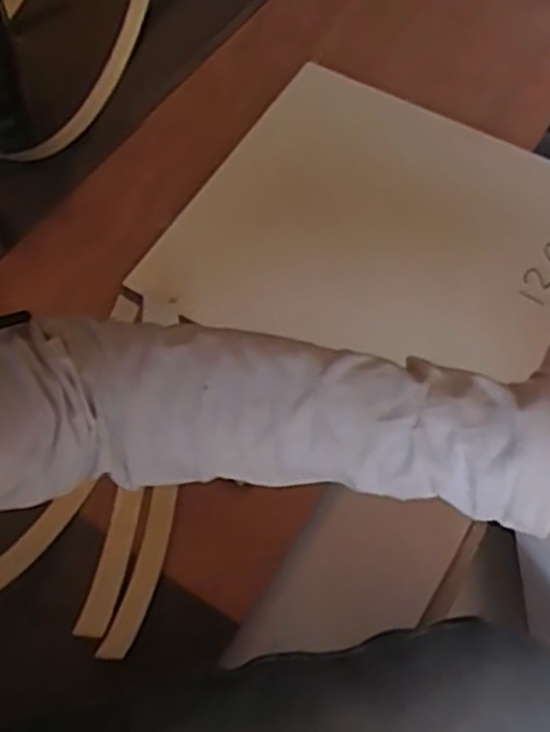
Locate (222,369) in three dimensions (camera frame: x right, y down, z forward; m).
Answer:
(-0.025, 0.001, 0.364)

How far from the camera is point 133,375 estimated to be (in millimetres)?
364

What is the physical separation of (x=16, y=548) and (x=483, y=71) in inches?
30.28

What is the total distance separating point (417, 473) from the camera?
36.7cm

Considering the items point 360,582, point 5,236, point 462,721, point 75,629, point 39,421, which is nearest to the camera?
point 39,421

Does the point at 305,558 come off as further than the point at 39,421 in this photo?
Yes

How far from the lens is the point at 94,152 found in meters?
0.86

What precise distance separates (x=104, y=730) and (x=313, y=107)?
683 millimetres

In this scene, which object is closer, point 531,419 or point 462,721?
point 531,419

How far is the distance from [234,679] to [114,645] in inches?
5.69

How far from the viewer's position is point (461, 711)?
432 mm

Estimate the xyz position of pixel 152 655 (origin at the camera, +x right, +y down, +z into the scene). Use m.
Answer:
(-0.093, 0.218, 0.588)

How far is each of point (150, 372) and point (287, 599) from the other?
1.123ft

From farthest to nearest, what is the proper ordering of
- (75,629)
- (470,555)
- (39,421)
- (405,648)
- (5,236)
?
(5,236), (470,555), (75,629), (405,648), (39,421)

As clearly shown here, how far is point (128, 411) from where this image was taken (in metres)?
0.37

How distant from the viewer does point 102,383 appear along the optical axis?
363 millimetres

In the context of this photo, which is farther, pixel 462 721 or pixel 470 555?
pixel 470 555

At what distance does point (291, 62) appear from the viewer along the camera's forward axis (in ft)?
3.13

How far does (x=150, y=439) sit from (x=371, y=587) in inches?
13.18

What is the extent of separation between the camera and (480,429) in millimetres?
351

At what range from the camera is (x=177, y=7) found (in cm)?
96.7

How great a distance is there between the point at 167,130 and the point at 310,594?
0.56m

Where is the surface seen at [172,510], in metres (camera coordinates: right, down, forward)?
(-0.088, 0.123, 0.662)
